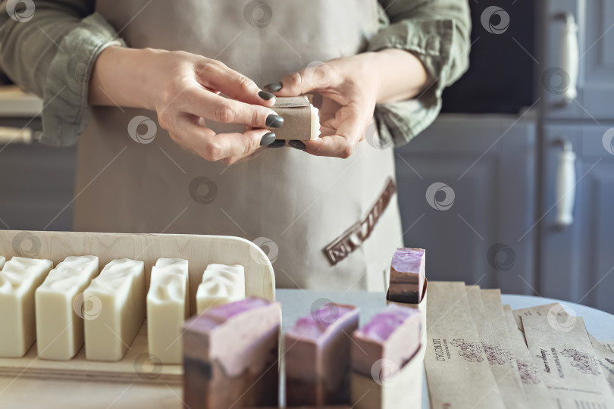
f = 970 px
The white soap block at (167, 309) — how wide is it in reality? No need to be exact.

3 centimeters

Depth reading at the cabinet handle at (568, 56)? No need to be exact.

144 centimeters

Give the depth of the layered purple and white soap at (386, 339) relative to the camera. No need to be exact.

61 centimeters

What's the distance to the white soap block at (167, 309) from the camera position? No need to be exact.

70 centimeters

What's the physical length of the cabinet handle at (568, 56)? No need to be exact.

13 centimeters

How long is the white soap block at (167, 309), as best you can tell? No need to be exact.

8 centimeters

